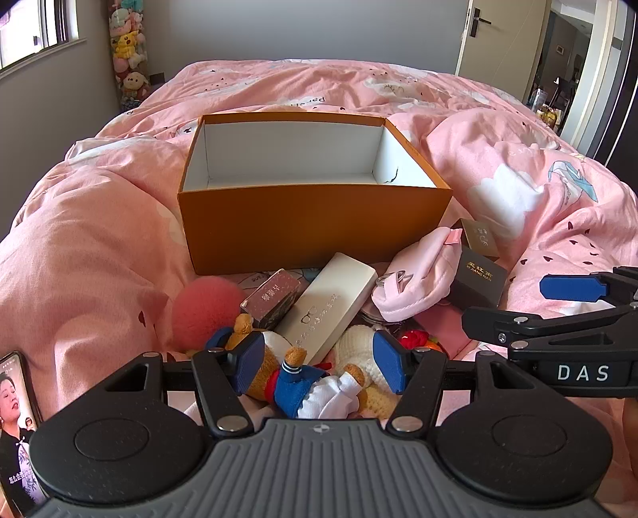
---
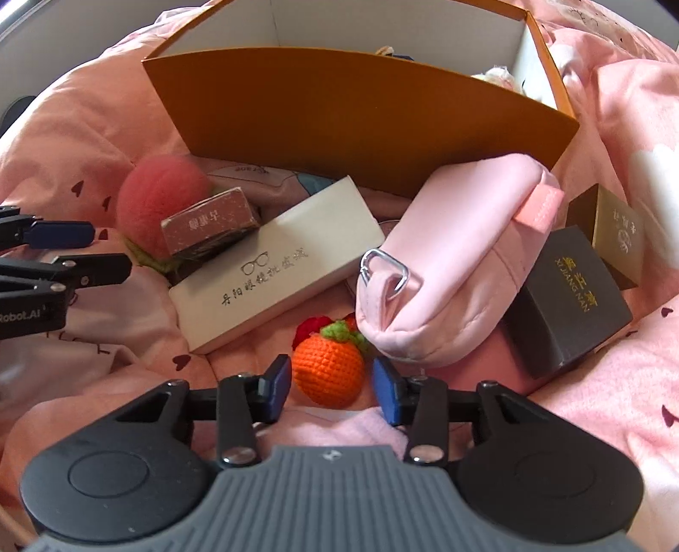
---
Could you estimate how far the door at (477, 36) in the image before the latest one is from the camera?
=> Looks like 58.6 inches.
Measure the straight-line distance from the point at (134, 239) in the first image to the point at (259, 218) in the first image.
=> About 5.6 inches apart.
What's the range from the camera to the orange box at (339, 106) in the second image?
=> 7.1 inches from the camera.
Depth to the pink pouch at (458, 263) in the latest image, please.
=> About 5.0 inches from the camera.
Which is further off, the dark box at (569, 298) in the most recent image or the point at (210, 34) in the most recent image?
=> It would be the point at (210, 34) in the most recent image.
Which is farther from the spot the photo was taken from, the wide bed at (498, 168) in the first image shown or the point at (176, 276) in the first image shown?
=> The wide bed at (498, 168) in the first image shown.
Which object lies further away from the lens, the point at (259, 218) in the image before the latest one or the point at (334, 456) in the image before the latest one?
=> Looks like the point at (259, 218) in the image before the latest one.
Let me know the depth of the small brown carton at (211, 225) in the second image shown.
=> Somewhere near 7.1 inches.
